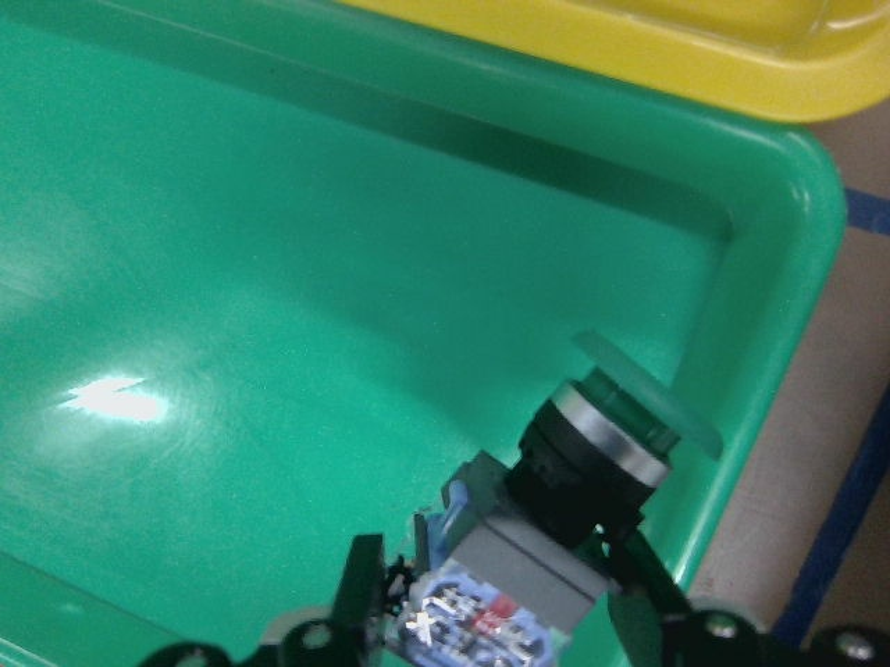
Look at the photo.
Seen from the camera, the green tray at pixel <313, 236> lies at a depth of 0.21 m.
The horizontal offset in the image from the tool tip to the green tray is 0.06 m to the left.
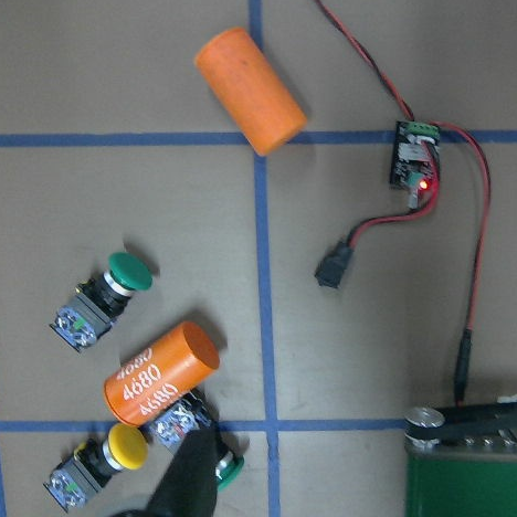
Seen from the camera, the green button at pixel <129, 271> lies at a depth of 0.40 m.
The horizontal offset in the image from the tool tip to the green button at pixel <129, 271> is 0.17 m to the left.
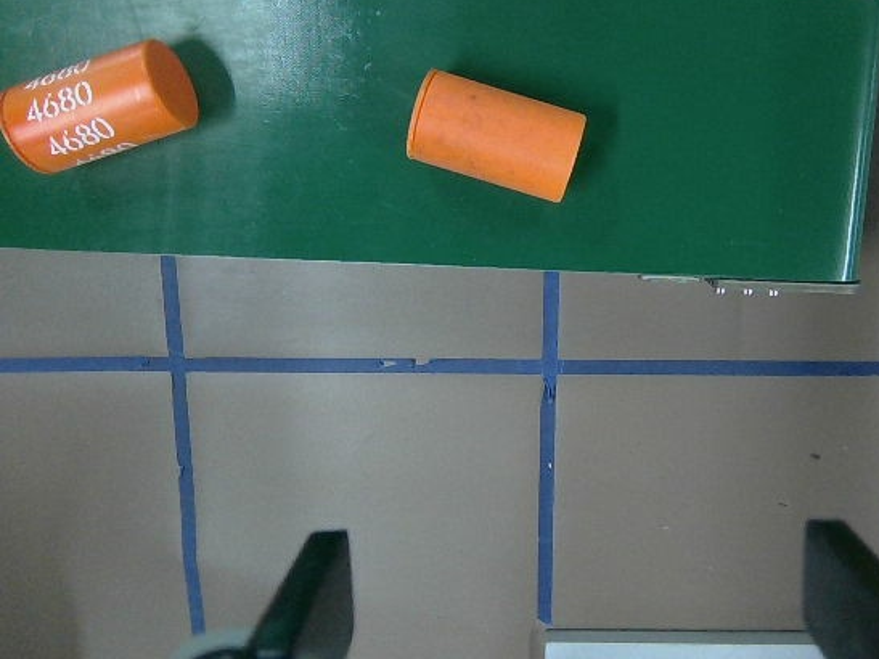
Seen from the camera, the green tray at pixel <727, 97> lies at a depth of 0.39 m.
The horizontal offset in the image from the tool tip to the green tray at pixel <727, 97> is 0.10 m to the right.
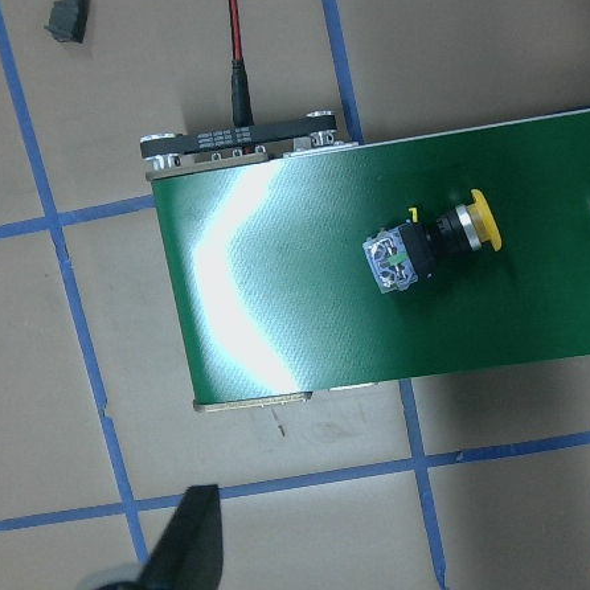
Seen from the camera, the green tray at pixel <286, 312> lies at a depth of 0.39 m.
The horizontal offset in the image from the tool tip to the green tray at pixel <286, 312> is 0.06 m to the left.
